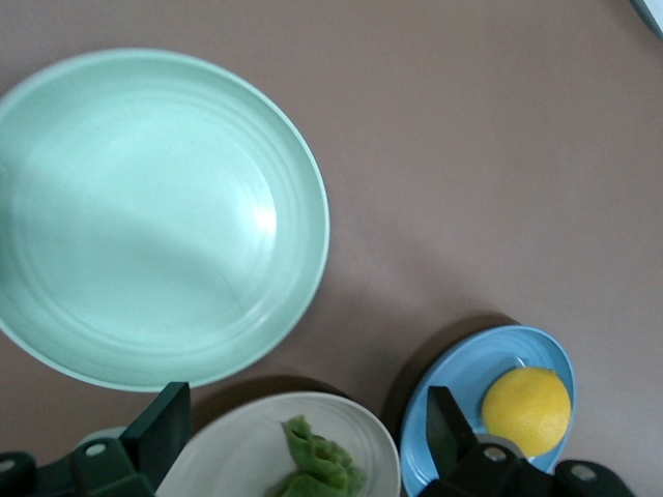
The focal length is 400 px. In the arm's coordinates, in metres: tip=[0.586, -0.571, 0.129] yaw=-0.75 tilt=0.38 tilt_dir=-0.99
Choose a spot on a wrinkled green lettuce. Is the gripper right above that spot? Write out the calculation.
Wrinkled green lettuce: pixel (327, 473)
Going straight down, the gripper lands at: (256, 317)
Gap right in the picture ≈ 0.044 m
Gap up in the picture ≈ -0.127 m
Picture right, in the arm's axes = (cos(yaw), sin(yaw)) = (cos(-0.75), sin(-0.75)) = (0.732, -0.682)
Picture up, in the arm's axes = (-sin(yaw), cos(yaw)) = (0.682, 0.732)
Move = gap right * picture right + gap up * picture up = 0.044 * (0.732, -0.682) + (-0.127) * (0.682, 0.732) = (-0.054, -0.123) m
Target = tip + move = (0.586, -0.571) + (-0.054, -0.123) = (0.532, -0.694) m
Distance to move = sqrt((-0.054)^2 + (-0.123)^2) = 0.134 m
Lined up (within 0.02 m)? 0.134 >= 0.02, so no
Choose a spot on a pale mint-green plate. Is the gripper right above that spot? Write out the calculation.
Pale mint-green plate: pixel (164, 212)
Going straight down, the gripper lands at: (256, 317)
Gap right in the picture ≈ -0.053 m
Gap up in the picture ≈ 0.073 m
Picture right, in the arm's axes = (cos(yaw), sin(yaw)) = (cos(-0.75), sin(-0.75)) = (0.732, -0.682)
Picture up, in the arm's axes = (-sin(yaw), cos(yaw)) = (0.682, 0.732)
Move = gap right * picture right + gap up * picture up = -0.053 * (0.732, -0.682) + 0.073 * (0.682, 0.732) = (0.011, 0.090) m
Target = tip + move = (0.586, -0.571) + (0.011, 0.090) = (0.597, -0.481) m
Distance to move = sqrt(0.011^2 + 0.090^2) = 0.091 m
Lined up (within 0.02 m)? 0.091 >= 0.02, so no
